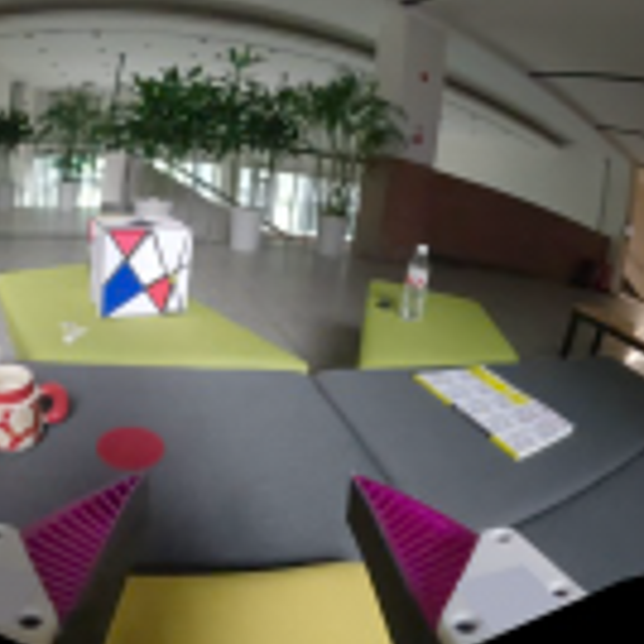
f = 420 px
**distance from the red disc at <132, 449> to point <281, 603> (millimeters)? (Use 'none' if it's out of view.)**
~297 mm

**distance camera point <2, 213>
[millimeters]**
~4135 mm

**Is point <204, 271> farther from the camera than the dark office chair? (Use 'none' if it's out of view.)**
none

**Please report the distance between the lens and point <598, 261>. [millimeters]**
~6659 mm

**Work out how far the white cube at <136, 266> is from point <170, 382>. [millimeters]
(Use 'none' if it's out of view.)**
~324 mm

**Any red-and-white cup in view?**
yes

